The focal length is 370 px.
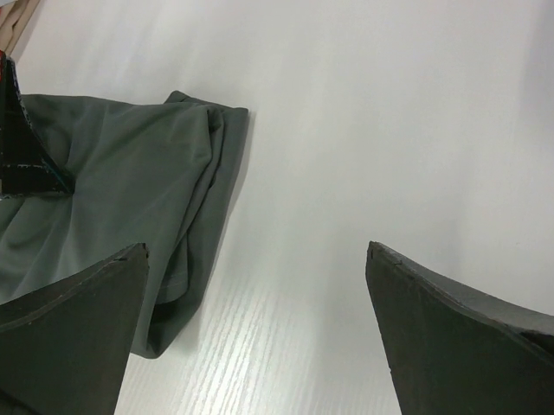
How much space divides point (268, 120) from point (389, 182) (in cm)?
10.8

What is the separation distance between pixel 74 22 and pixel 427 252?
0.450 meters

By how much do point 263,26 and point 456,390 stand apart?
333 mm

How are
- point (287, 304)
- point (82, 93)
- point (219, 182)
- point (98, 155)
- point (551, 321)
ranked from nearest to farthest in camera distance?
point (551, 321), point (287, 304), point (219, 182), point (98, 155), point (82, 93)

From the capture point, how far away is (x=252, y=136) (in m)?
0.303

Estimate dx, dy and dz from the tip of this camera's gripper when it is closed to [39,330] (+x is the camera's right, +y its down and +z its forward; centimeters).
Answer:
(-4.1, 0.8, -7.5)

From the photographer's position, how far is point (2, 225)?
12.46 inches

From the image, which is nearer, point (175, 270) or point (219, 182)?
point (175, 270)

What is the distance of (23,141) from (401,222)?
27.8 centimetres

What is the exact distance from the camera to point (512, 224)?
0.761ft

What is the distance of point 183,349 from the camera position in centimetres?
25.8

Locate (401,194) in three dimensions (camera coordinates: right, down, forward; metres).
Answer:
(0.083, -0.008, 0.256)

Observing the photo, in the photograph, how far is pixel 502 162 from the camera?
246 millimetres

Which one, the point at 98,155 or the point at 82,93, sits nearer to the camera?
the point at 98,155

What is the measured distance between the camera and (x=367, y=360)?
22.6cm

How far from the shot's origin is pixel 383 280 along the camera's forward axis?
0.132 meters

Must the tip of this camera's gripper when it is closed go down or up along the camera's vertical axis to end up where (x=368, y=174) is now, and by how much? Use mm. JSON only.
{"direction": "up", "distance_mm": 41}

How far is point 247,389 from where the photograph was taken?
0.782 feet

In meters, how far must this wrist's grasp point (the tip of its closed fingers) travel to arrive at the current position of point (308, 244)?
0.116

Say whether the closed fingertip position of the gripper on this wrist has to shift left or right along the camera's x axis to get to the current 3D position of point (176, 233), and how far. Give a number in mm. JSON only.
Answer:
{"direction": "left", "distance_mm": 65}

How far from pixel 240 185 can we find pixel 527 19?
9.43 inches

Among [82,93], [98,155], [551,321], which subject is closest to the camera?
[551,321]

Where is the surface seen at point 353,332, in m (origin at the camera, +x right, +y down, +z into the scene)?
(0.047, 0.078, 0.234)

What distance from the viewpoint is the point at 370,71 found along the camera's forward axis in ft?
0.967

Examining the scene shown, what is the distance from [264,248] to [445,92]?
17.1 cm

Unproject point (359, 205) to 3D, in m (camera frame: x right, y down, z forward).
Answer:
(0.057, -0.001, 0.261)

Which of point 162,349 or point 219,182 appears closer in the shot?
point 162,349
